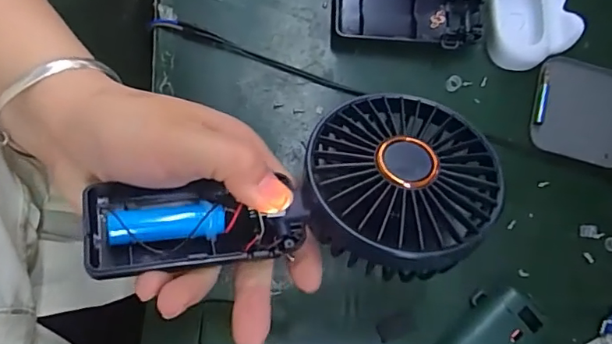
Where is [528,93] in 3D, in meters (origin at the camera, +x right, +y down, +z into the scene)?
(0.145, -0.051, 0.352)

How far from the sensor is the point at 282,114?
33.1 cm

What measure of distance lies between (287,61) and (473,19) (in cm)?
12.7

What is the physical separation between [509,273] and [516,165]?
0.224 feet

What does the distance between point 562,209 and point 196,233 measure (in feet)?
0.780

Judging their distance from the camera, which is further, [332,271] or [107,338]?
[107,338]

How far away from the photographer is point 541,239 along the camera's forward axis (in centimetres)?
33.5

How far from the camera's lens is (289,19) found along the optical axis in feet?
1.120

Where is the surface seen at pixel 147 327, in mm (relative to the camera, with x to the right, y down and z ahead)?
(-90, 88, 291)

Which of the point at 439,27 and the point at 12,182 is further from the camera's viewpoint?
the point at 439,27

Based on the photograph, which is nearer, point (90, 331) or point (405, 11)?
point (405, 11)

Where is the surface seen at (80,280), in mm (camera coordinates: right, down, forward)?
(-159, 76, 357)

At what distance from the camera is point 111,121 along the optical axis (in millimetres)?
220

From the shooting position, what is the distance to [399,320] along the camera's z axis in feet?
1.058

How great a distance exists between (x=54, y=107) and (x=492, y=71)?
269 mm

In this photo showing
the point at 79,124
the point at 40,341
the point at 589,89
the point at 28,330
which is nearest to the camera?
the point at 79,124

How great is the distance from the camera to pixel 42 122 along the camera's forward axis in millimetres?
240

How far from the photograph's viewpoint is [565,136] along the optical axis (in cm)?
34.8

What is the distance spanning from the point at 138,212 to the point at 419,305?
18.5cm

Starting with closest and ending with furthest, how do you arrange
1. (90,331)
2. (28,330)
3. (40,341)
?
(28,330) < (40,341) < (90,331)

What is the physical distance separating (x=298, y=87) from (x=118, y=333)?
0.902ft

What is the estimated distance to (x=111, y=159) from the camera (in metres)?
0.222

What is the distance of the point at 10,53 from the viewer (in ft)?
0.813
